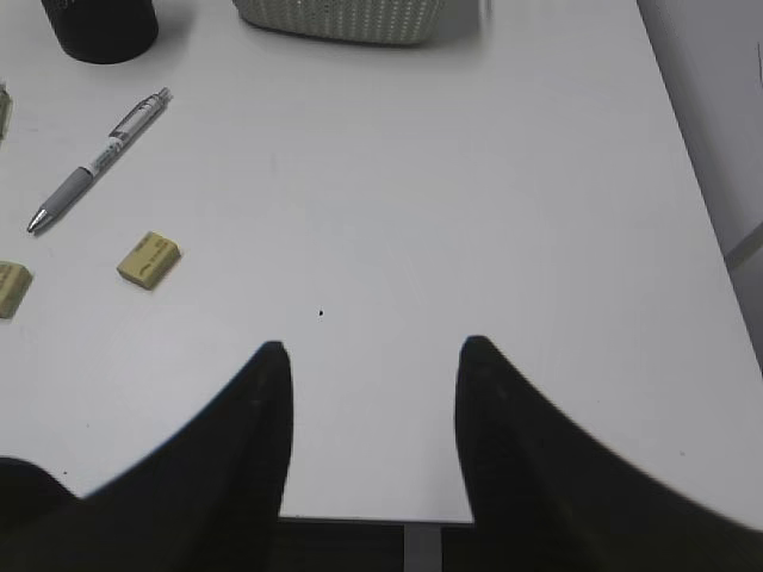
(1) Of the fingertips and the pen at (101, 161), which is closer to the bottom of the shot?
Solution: The fingertips
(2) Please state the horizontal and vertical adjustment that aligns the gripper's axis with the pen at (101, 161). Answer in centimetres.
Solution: Left 17.8 centimetres / down 2.6 centimetres
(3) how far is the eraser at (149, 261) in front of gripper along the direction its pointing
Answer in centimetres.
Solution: 22.4 centimetres
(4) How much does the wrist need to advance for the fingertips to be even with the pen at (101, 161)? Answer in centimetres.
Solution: 28.9 centimetres
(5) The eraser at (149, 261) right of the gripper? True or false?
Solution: False
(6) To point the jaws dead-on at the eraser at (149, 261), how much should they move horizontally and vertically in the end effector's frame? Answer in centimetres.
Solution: Left 13.3 centimetres / down 7.1 centimetres
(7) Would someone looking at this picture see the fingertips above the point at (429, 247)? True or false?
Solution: False
